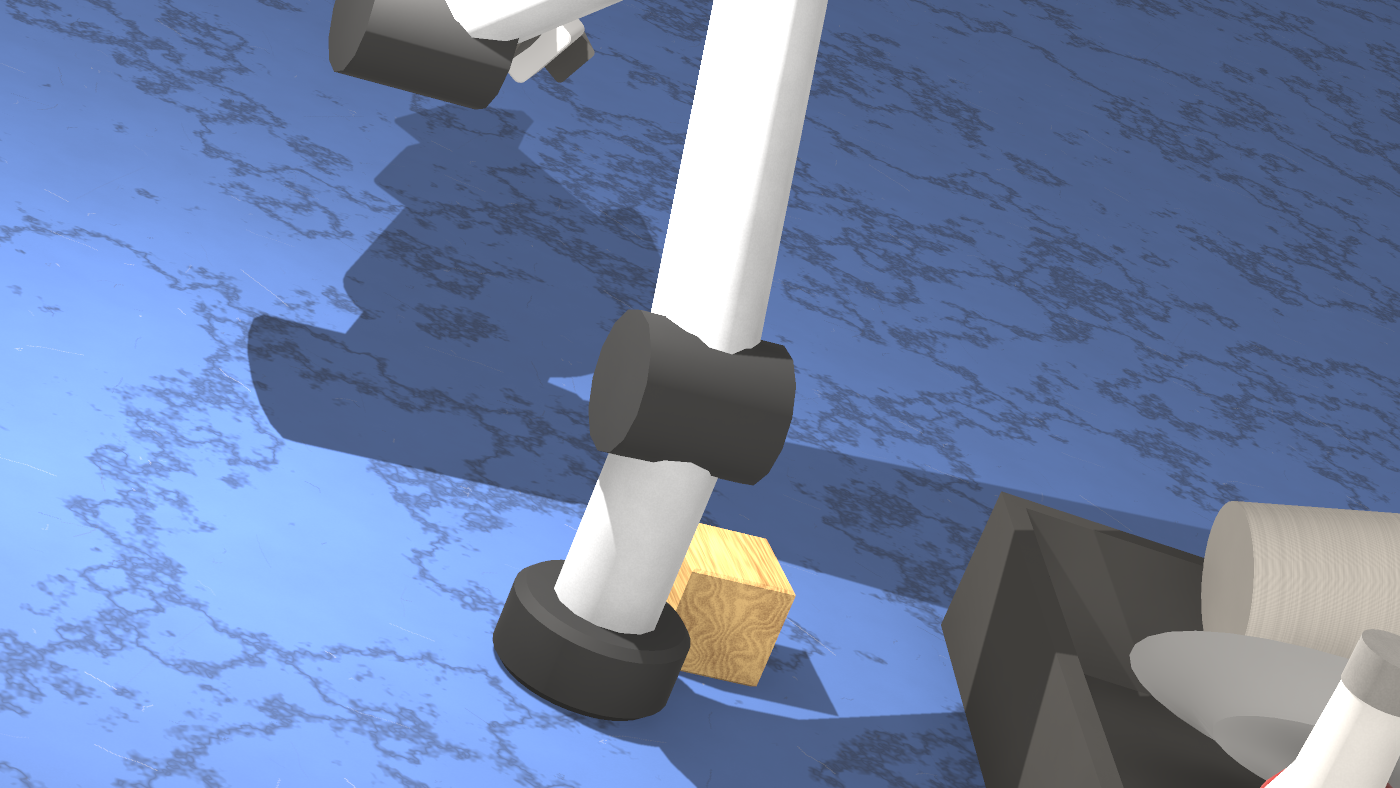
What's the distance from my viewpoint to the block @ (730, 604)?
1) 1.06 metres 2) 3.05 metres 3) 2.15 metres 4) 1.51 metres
4
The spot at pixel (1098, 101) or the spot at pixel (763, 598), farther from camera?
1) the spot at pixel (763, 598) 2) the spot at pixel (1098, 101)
2
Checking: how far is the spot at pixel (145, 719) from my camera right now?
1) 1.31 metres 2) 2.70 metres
1
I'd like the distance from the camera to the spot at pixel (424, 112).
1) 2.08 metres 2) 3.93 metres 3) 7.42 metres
1
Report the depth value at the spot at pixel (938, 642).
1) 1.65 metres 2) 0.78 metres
1
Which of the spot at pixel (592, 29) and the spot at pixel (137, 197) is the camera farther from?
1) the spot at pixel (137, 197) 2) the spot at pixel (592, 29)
2
